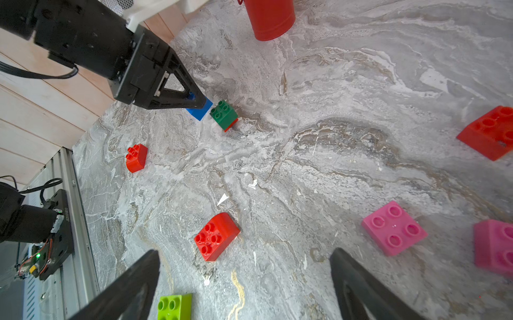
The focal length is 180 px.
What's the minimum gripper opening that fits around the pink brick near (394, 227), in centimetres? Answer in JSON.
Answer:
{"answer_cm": 3.5}
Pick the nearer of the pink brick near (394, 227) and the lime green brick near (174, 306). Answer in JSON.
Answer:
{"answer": "pink brick"}
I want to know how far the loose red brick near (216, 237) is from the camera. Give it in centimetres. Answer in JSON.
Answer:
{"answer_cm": 21.2}
